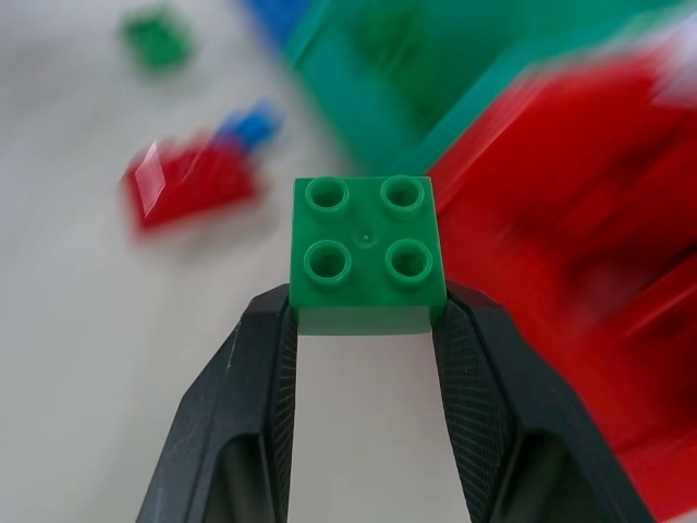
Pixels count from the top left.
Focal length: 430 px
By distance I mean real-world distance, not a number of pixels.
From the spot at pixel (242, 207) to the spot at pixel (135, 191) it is 1.9 in.
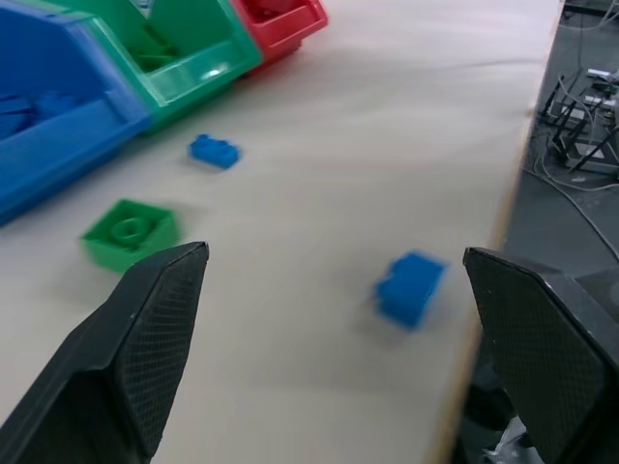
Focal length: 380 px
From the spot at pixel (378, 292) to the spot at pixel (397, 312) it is 0.5 in.
